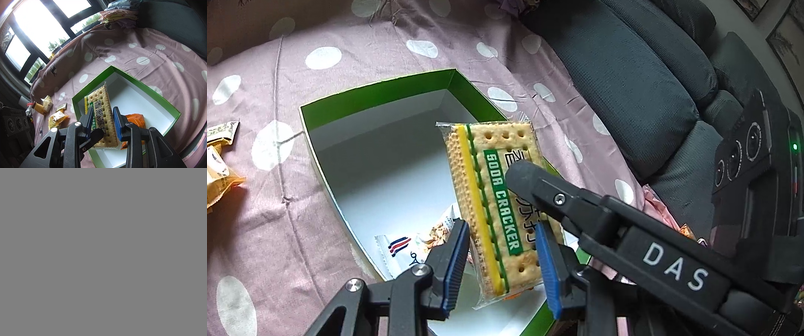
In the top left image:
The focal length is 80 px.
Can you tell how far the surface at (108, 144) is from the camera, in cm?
Approx. 9.4 cm
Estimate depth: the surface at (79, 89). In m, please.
Approx. 0.433 m
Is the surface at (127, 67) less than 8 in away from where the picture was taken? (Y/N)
N
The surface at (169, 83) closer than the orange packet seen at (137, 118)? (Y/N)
N
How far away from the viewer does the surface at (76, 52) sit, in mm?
Approx. 559 mm
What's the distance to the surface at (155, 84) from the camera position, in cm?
Approx. 23.5 cm
